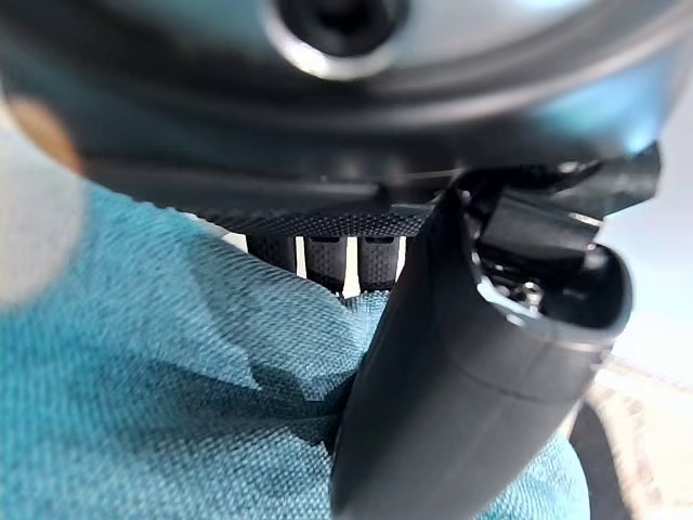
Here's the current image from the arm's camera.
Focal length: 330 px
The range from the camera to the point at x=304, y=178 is 2.4 inches.
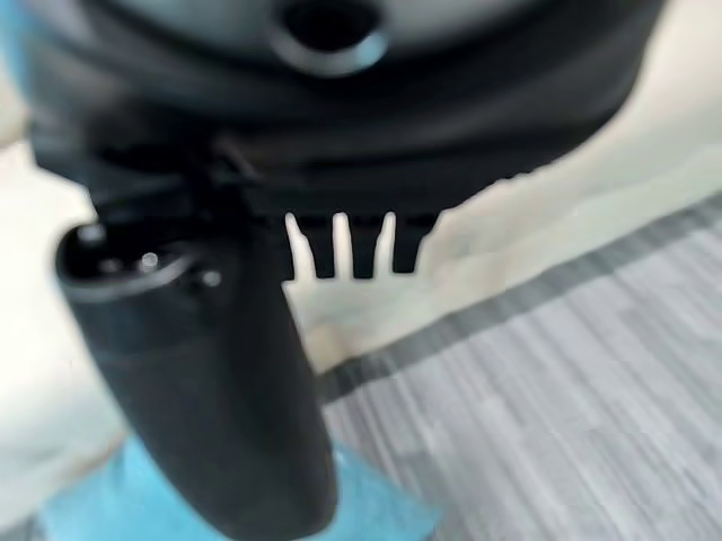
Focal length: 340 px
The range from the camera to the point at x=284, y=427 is 3.4 inches.
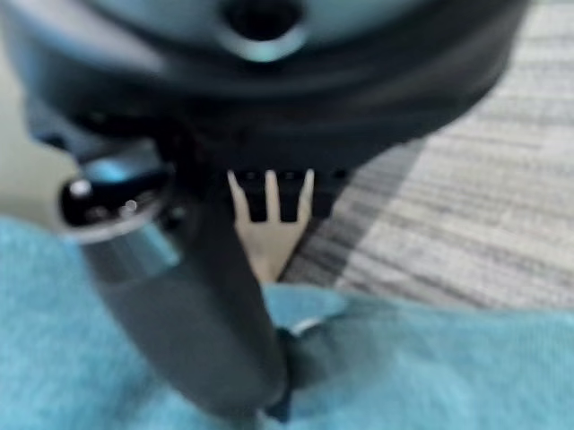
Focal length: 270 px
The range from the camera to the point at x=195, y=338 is 3.2 inches.
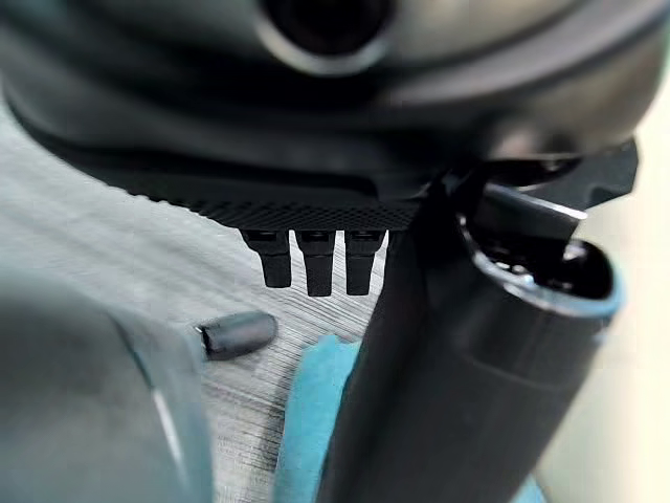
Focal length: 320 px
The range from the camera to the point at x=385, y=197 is 2.8 inches.
